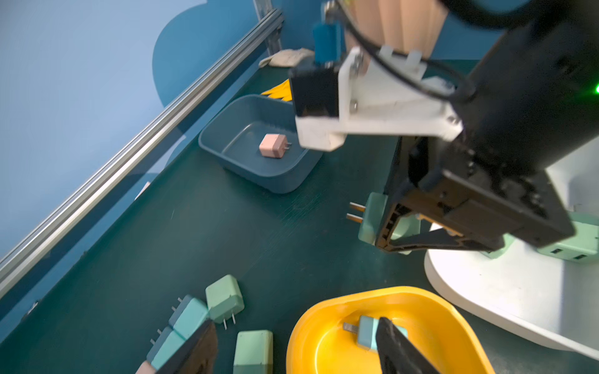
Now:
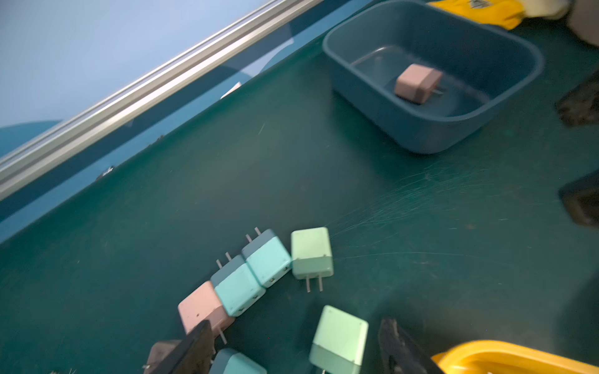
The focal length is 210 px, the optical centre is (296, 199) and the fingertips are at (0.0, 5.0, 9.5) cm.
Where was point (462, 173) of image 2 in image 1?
[314, 197]
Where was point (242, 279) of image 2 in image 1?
[171, 345]
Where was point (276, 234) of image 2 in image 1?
[194, 296]
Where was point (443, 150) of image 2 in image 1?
[298, 186]
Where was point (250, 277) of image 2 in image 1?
[178, 340]
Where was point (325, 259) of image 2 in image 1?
[231, 298]
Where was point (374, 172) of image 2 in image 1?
[260, 217]
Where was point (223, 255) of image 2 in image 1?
[155, 332]
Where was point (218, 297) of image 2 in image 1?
[154, 369]
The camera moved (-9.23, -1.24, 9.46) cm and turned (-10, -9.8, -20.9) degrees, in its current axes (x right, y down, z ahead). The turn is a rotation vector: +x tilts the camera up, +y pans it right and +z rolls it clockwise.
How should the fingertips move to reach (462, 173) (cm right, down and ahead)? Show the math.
Same point in image 1: (314, 197)
Lens distortion: small
Without the rotation = (314, 197) rotated by (10, 9.8, 20.9) degrees = (357, 174)
Shift in x = 357 - 462 = -105 px
Pixels from centre = 357 - 296 = 61 px
Depth = (focal length * move right - pixels from centre * move ahead) / shift = (210 * (-9.23) - 61 * 9.46) / (-105) = (-1938.3 - 577.06) / (-105) = -2515.36 / (-105) = 24.0 cm
Right of the camera ~ 19.1 cm
Down from the camera ~ -2.8 cm
From the fingertips = (right, down, depth) - fingertips = (19.1, -2.8, 24.0) - (0.0, 5.0, 9.5) = (19.1, -7.8, 14.5) cm
Between the fingers? no
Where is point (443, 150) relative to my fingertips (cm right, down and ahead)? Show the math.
Same point in image 1: (298, 186)
Lens distortion: small
Without the rotation = (298, 186) rotated by (10, 9.8, 20.9) degrees = (346, 157)
Shift in x = 346 - 443 = -97 px
Pixels from centre = 346 - 296 = 50 px
Depth = (focal length * move right - pixels from centre * move ahead) / shift = (210 * (-9.23) - 50 * 9.46) / (-97) = (-1938.3 - 473) / (-97) = -2411.3 / (-97) = 24.9 cm
Right of the camera ~ 17.6 cm
Down from the camera ~ -5.5 cm
From the fingertips = (right, down, depth) - fingertips = (17.6, -5.5, 24.9) - (0.0, 5.0, 9.5) = (17.6, -10.5, 15.4) cm
Between the fingers? no
